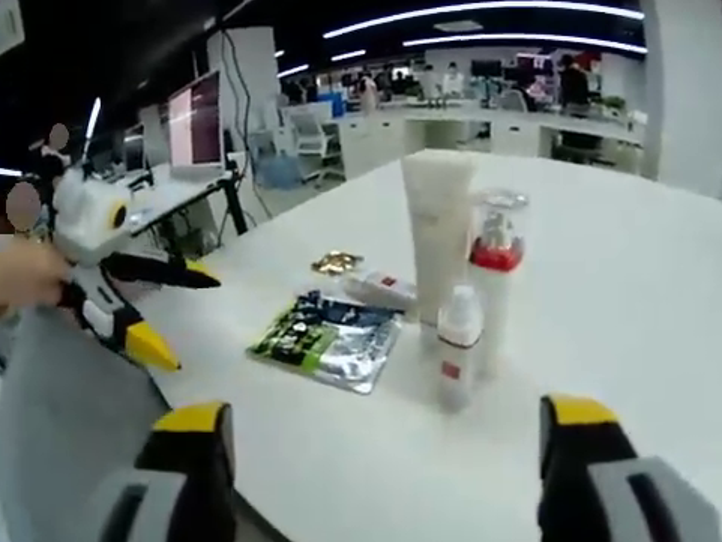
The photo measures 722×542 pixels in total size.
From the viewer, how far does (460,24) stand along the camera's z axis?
3.994 metres

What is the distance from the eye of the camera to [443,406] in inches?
9.82

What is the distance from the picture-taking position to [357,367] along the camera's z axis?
0.303m

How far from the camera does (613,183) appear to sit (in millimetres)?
667

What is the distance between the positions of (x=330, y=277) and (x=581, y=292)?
35.1cm

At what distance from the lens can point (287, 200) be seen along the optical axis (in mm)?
3157

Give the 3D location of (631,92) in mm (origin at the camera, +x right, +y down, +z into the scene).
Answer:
(4495, -3031, 3155)

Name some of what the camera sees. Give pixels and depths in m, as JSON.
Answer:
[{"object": "small bottle", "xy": [458, 347], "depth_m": 0.205}]

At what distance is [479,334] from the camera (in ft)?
0.674

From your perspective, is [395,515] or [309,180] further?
[309,180]

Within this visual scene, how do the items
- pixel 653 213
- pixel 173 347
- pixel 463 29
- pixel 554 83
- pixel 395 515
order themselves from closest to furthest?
pixel 395 515
pixel 173 347
pixel 653 213
pixel 554 83
pixel 463 29

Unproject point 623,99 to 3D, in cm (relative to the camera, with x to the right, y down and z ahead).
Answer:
(439.8, -291.8, 332.6)

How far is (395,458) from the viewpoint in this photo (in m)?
0.214

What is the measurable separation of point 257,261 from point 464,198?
16.32 inches

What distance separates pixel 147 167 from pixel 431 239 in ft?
4.989

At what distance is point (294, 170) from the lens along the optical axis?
3485mm

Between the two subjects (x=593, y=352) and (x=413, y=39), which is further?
(x=413, y=39)

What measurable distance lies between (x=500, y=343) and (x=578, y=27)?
6052 millimetres
